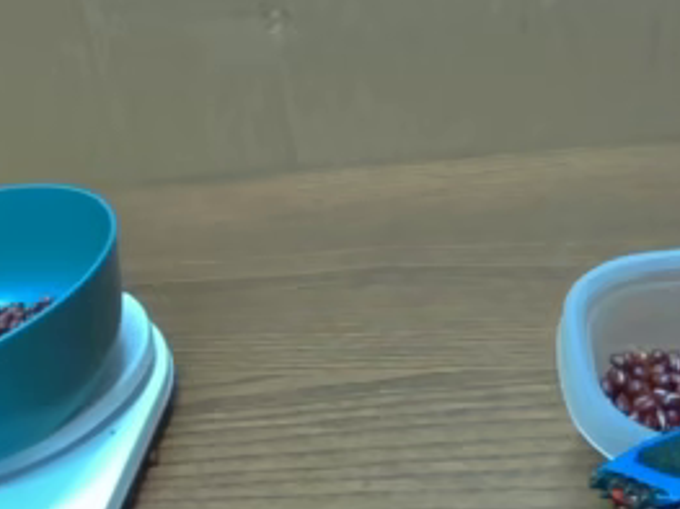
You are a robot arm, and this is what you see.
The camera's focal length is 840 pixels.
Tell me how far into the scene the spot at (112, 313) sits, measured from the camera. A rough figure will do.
Around 36 centimetres.
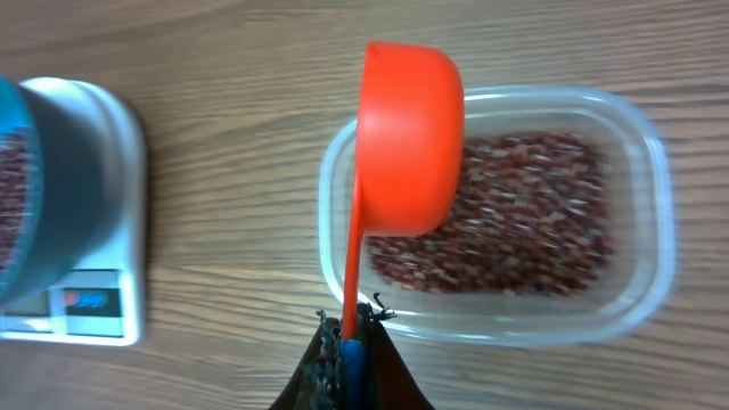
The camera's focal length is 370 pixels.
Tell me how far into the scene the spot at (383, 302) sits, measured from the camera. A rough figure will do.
Around 25 centimetres.
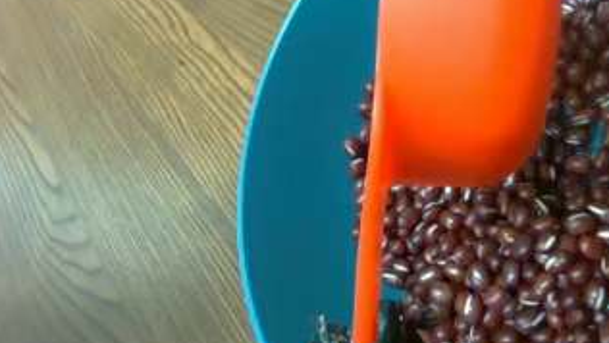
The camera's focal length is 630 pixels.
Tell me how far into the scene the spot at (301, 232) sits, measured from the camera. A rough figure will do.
Around 19 centimetres.
